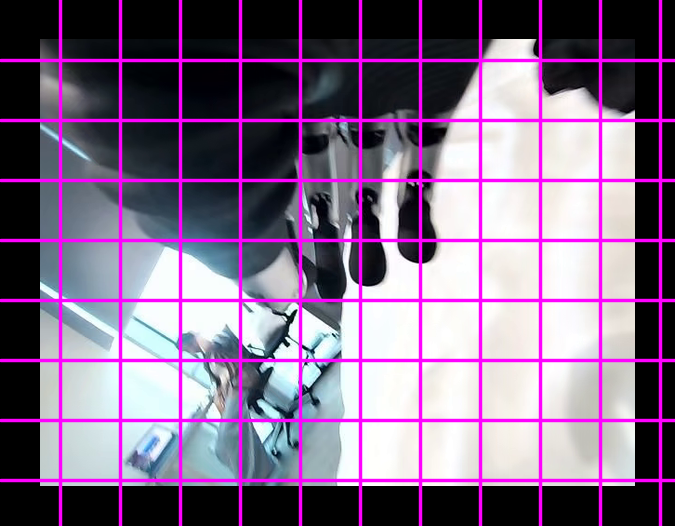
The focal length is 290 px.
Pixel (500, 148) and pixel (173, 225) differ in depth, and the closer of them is pixel (173, 225).
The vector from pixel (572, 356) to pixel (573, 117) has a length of 10 inches.
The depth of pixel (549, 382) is 7 inches.
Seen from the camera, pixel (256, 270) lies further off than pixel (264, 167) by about 2 inches.
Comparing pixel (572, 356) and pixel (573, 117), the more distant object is pixel (573, 117).
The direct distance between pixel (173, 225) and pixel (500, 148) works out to 16 inches.
